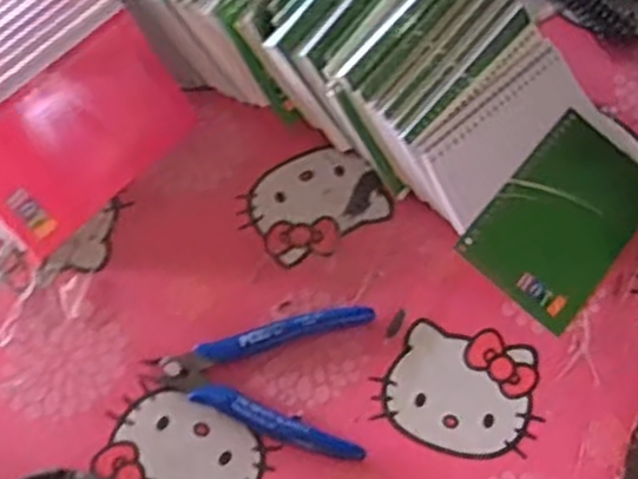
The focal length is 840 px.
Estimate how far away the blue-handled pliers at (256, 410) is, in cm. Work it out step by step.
Edges: (147, 362), (366, 455)
Physical size across the view: about 12.7 cm
Size in the image = sqrt((366 - 147)^2 + (455 - 362)^2) = 238 px
Depth = focal length * physical size / size in the image = 840 * 12.7 / 238 = 44.8 cm
